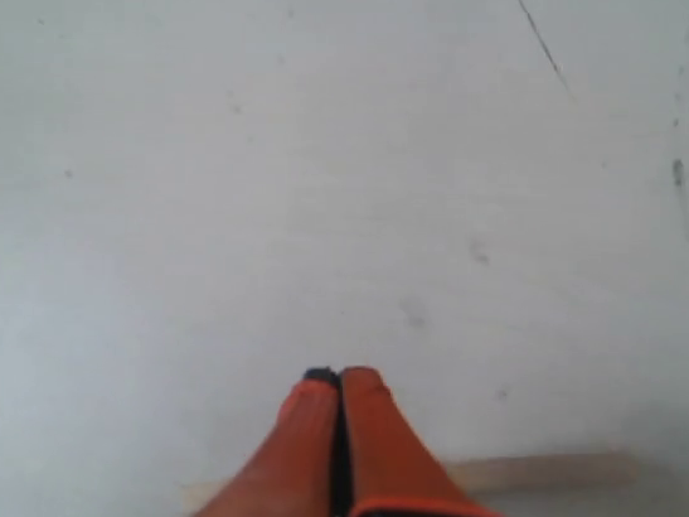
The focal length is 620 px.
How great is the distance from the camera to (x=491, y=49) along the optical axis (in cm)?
19.6

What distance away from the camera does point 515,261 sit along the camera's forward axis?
17.7 centimetres

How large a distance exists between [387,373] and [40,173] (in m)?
0.137

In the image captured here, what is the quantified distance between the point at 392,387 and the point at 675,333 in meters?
0.076

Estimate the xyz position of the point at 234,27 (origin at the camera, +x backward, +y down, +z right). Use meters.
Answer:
(-0.215, -0.080, -0.038)

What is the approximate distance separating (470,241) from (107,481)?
12.6cm

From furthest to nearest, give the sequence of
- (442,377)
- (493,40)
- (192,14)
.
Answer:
(192,14)
(493,40)
(442,377)

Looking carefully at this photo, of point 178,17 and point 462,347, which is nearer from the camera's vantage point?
point 462,347

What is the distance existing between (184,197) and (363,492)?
5.68 inches

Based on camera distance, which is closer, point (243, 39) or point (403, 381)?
point (403, 381)

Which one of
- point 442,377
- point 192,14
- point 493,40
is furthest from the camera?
point 192,14

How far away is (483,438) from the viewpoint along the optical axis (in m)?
0.166

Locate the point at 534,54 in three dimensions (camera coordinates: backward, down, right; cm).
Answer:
(-19.3, -6.3, 5.9)

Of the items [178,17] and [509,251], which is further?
[178,17]

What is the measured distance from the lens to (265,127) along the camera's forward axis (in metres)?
0.203

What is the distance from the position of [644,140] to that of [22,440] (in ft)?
0.670

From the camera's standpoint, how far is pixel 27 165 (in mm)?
216

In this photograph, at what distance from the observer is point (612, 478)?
0.159 m

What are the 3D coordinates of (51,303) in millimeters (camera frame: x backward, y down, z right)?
(-200, 14, -94)

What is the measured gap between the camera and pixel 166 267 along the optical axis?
0.644ft

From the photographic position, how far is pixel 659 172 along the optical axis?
177mm

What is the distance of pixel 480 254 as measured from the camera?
0.179 meters
